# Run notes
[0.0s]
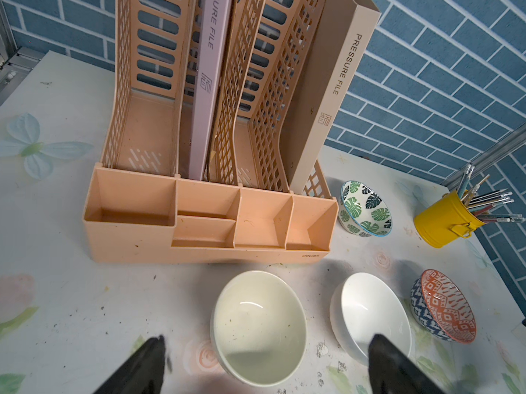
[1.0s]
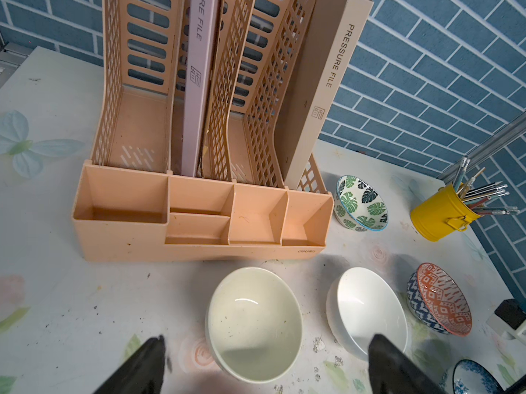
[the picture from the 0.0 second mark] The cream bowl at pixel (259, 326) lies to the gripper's left.
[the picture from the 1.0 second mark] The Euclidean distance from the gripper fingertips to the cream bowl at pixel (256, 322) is 255 millimeters.
